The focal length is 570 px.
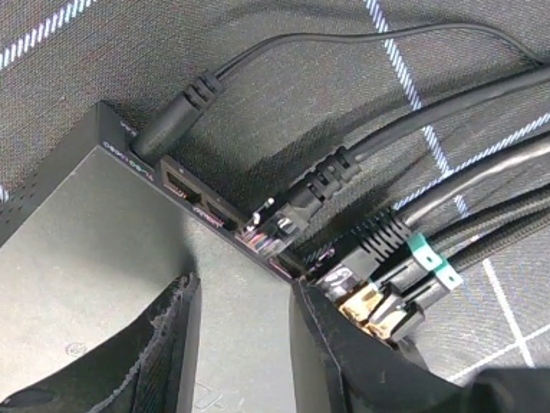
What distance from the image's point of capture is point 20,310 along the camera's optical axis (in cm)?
14.0

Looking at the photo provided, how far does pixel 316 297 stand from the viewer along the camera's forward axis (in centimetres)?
13.0

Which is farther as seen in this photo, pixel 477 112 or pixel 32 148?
pixel 477 112

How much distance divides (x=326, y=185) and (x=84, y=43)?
0.239 feet

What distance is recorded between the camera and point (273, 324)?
16.5 cm

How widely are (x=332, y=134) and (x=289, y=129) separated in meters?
0.013

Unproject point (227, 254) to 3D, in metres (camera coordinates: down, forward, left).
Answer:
(0.013, 0.147, 0.013)

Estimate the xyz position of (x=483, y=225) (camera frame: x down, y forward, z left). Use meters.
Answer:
(0.006, 0.183, -0.067)

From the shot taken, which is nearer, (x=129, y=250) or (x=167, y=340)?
(x=167, y=340)

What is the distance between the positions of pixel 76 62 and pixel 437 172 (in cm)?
11.1

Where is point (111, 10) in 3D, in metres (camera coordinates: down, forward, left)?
(-0.045, 0.131, 0.038)

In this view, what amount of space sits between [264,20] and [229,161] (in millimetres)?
40

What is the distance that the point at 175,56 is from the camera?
0.460 ft

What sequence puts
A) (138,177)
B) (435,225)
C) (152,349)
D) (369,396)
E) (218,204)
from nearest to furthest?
(369,396) → (152,349) → (138,177) → (218,204) → (435,225)

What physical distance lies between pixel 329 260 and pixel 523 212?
0.211 feet

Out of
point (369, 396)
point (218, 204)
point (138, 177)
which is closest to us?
point (369, 396)

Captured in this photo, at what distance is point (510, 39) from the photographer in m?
0.160

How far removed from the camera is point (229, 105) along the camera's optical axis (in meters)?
0.151

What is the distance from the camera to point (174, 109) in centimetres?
13.6

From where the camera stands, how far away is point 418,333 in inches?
8.74

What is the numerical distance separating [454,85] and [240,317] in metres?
0.090

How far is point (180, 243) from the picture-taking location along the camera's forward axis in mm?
141

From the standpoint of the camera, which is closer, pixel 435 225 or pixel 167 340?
pixel 167 340
